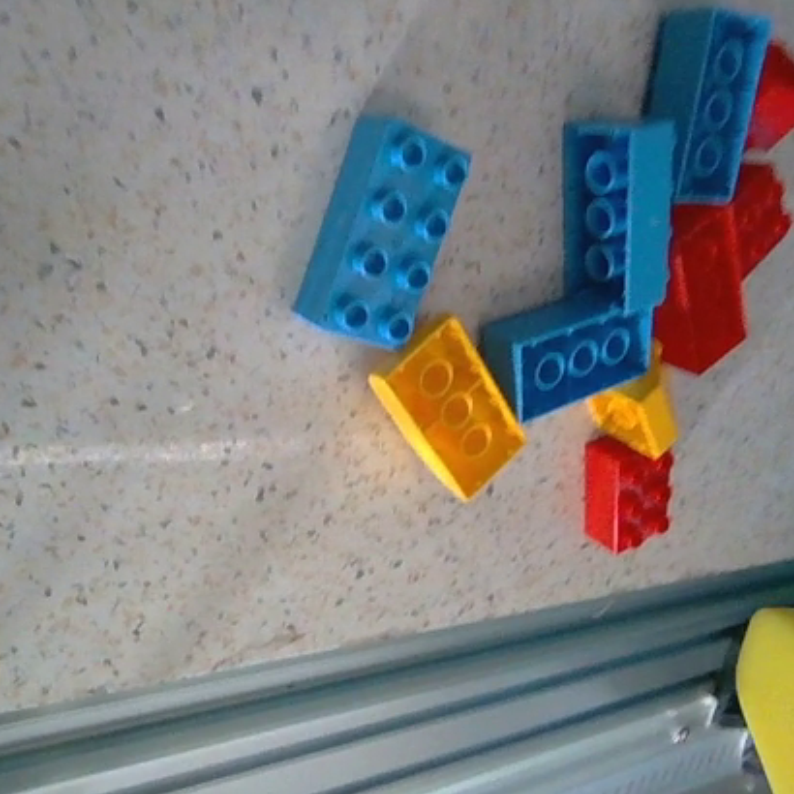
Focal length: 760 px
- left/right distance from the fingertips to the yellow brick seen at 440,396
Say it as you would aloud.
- Right by twenty-five millimetres
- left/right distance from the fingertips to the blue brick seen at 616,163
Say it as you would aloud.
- Right by eighty-three millimetres
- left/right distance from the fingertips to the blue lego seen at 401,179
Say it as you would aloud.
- Right by ten millimetres
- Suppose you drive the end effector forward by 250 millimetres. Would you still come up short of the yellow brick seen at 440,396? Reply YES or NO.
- NO
